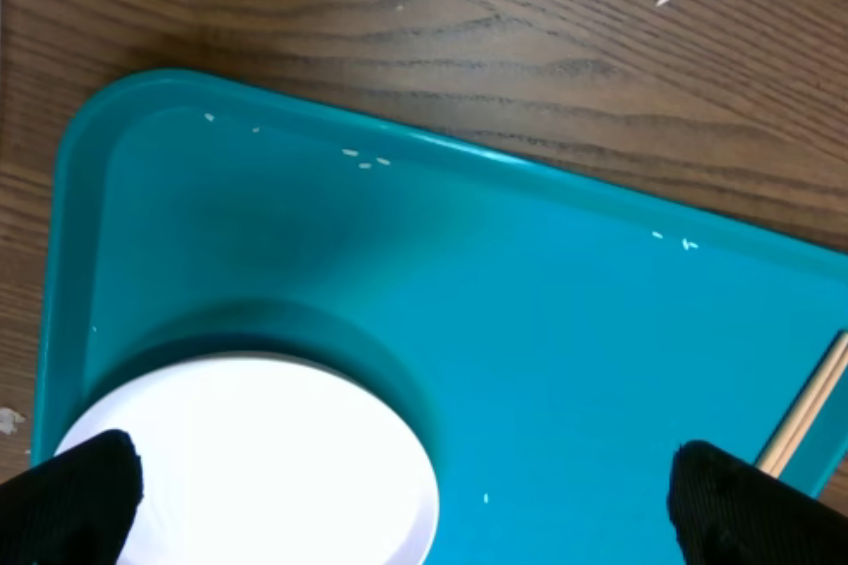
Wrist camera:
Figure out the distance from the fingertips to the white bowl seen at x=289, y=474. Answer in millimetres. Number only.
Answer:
213
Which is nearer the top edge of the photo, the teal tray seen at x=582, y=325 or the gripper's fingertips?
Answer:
the teal tray seen at x=582, y=325
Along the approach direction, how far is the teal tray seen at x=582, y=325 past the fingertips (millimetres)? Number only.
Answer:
164
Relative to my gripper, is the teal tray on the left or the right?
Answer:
right
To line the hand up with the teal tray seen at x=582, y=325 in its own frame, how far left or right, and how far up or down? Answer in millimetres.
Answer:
87 right, 76 down
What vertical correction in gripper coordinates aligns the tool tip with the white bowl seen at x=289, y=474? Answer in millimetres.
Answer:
151 down
